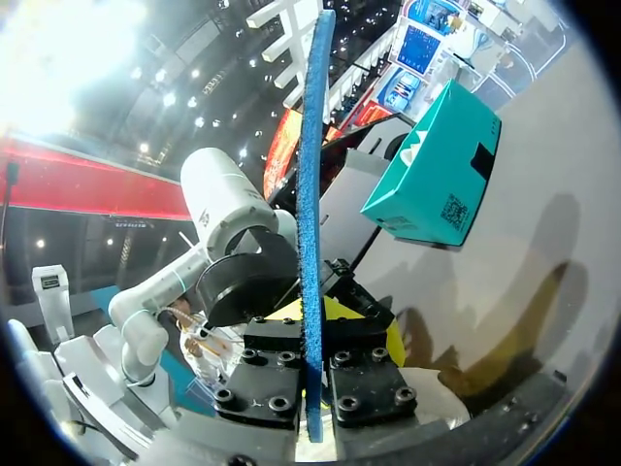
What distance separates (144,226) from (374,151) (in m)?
5.746

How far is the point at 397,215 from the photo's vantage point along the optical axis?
0.365 metres

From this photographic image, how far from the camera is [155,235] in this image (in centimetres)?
460.6

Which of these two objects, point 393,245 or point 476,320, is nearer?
point 476,320

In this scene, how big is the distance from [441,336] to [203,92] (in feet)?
19.667

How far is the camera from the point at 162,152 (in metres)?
4.083

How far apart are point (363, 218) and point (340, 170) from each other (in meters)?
0.692

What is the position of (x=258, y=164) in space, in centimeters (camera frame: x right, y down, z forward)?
(-186.5, -195.4, 641.8)

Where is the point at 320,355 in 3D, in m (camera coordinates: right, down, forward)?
(0.002, 0.051, 0.068)

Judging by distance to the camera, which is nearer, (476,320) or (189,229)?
(476,320)

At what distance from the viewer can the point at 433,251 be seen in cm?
33.9

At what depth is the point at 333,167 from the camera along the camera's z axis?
2.670 meters

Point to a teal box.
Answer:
[441,170]

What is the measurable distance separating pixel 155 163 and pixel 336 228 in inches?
198.71

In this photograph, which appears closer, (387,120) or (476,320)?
(476,320)

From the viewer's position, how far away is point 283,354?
6.5cm

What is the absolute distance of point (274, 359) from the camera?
6.5cm

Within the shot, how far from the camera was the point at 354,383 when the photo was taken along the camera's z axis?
5.2 centimetres
